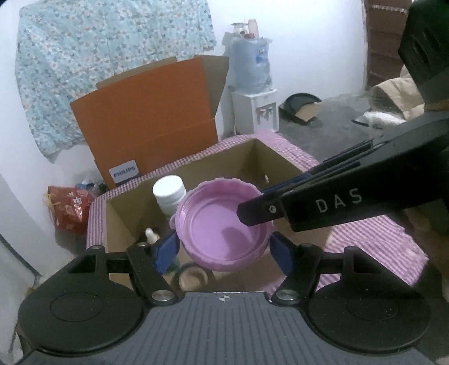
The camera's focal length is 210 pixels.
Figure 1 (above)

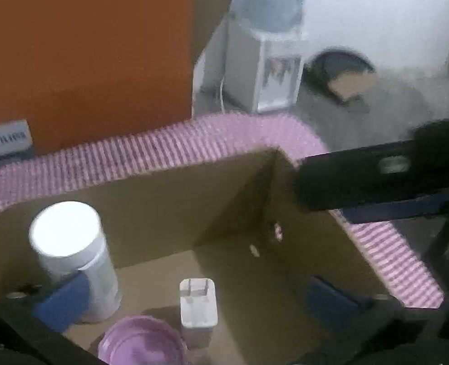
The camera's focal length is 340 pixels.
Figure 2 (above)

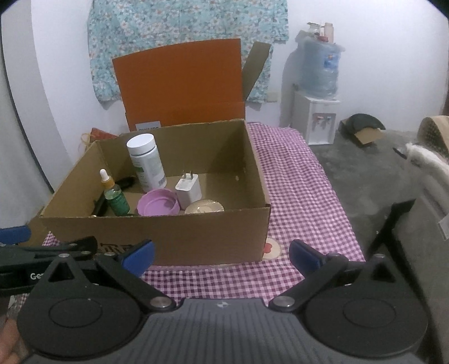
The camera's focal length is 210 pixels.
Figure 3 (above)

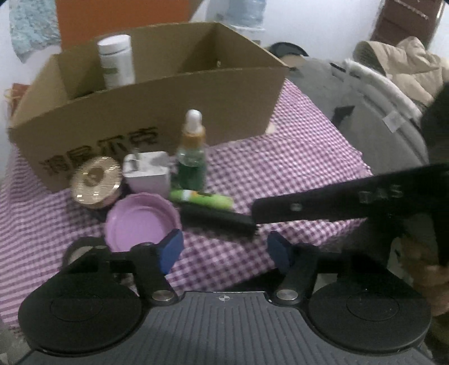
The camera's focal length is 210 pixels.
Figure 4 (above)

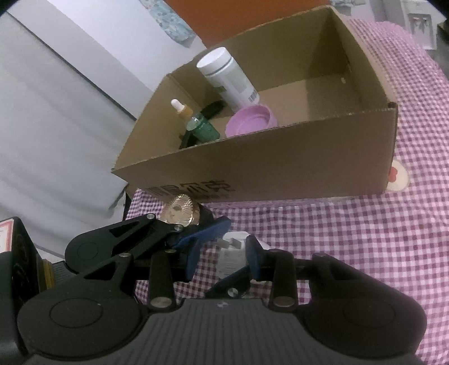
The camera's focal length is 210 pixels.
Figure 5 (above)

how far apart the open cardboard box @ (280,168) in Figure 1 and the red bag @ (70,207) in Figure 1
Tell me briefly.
roughly 94.0 cm
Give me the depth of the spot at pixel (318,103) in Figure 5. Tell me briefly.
Looks like 24.0 cm.
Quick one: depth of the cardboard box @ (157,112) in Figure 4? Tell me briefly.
Roughly 18.6 cm from the viewpoint.
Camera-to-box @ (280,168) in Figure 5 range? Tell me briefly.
About 15.6 cm.
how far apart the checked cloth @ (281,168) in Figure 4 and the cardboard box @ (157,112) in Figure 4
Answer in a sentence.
My estimate is 16.4 cm.
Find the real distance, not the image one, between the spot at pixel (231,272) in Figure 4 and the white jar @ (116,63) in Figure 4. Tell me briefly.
Estimated: 31.3 cm.
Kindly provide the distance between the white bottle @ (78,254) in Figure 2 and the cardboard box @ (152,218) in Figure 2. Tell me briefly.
approx 9.4 cm
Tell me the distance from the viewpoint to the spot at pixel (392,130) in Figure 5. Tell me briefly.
Looks like 8.7 cm.
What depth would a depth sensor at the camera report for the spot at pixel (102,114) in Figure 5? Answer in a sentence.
It's about 104.1 cm away.
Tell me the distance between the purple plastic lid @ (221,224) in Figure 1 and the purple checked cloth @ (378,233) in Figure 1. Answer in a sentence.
I get 31.9 cm.
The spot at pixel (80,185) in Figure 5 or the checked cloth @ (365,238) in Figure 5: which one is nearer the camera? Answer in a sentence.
It's the checked cloth @ (365,238) in Figure 5.
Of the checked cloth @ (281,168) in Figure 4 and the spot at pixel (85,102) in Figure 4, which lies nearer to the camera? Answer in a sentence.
The nearer one is the spot at pixel (85,102) in Figure 4.
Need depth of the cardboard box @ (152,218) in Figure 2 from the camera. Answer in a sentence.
It's roughly 28.3 cm from the lens.
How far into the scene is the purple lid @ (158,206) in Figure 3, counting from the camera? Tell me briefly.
32.3 cm, roughly.
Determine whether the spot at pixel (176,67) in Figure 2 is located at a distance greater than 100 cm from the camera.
No.
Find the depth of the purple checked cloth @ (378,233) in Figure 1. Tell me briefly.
29.6 cm.
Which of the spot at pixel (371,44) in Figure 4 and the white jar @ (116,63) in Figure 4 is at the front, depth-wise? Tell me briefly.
Looks like the white jar @ (116,63) in Figure 4.
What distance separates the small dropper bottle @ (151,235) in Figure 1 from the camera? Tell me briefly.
Maybe 26.9 cm.
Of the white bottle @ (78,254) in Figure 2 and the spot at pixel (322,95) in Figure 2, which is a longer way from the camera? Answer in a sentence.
I think the spot at pixel (322,95) in Figure 2.
